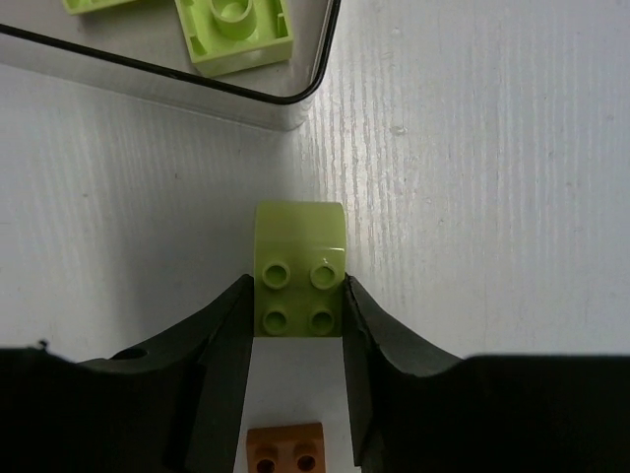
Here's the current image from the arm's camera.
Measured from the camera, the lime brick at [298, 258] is thirteen centimetres away.
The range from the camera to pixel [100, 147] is fourteen centimetres.
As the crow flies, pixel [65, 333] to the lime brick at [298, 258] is ten centimetres.
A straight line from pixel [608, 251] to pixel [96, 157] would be twenty-one centimetres long.
